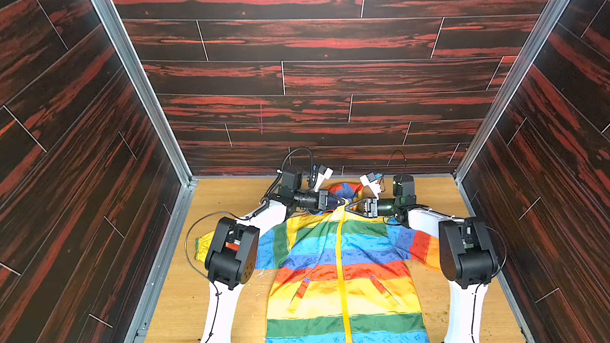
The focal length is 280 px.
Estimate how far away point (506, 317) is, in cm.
86.0
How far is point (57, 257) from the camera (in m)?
0.623
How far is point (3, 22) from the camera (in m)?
0.528
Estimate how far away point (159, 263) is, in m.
1.022
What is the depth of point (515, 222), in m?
0.919
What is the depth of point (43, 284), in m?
0.590
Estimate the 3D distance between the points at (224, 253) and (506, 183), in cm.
93.1
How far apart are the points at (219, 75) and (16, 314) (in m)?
0.767
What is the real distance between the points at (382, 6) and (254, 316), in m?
0.943
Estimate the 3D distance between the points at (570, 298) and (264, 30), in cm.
108.1
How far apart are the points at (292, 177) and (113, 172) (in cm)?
50.8
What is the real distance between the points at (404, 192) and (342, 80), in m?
0.407
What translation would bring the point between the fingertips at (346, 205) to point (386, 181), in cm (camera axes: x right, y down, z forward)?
12.4, -7.4, -1.2
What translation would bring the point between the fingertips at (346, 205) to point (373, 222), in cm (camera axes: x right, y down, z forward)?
11.1, 6.3, 10.3
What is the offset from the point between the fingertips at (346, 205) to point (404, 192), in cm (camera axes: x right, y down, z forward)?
16.1, -3.7, -7.2
